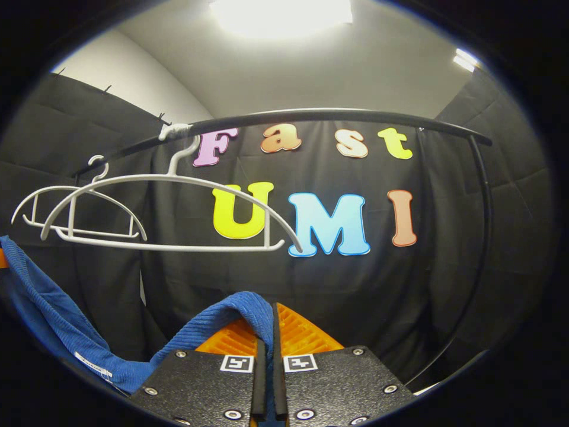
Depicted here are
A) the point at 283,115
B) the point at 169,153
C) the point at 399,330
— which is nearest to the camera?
the point at 283,115

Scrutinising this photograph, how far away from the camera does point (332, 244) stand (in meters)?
0.79

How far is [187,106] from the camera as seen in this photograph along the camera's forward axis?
7.155 feet

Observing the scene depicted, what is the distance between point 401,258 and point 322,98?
8.629 feet

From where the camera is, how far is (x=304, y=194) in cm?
87.5

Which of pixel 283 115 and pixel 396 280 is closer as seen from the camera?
pixel 283 115

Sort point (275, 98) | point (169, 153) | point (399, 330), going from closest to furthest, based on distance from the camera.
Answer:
point (399, 330) < point (169, 153) < point (275, 98)

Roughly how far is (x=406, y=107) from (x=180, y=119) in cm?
340.0

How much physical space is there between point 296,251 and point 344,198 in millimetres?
351

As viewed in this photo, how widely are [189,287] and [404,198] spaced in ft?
3.76

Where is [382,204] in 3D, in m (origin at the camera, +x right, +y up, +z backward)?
(0.463, 0.048, -0.817)

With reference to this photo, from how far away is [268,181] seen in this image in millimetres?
921

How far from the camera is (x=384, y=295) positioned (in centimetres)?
71.4

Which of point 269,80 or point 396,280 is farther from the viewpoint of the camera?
point 269,80

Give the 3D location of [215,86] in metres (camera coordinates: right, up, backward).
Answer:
(-0.931, 2.078, -2.018)

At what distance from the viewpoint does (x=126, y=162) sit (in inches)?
32.95

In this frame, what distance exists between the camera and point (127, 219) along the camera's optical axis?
82.7cm

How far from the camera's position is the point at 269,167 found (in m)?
0.95

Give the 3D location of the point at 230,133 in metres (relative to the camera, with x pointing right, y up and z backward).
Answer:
(-0.324, 0.567, -1.055)

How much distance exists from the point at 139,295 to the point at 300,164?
1209 mm

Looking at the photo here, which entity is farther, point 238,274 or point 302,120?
point 238,274

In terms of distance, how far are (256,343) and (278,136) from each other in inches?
43.69

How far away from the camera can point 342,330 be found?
0.69 meters
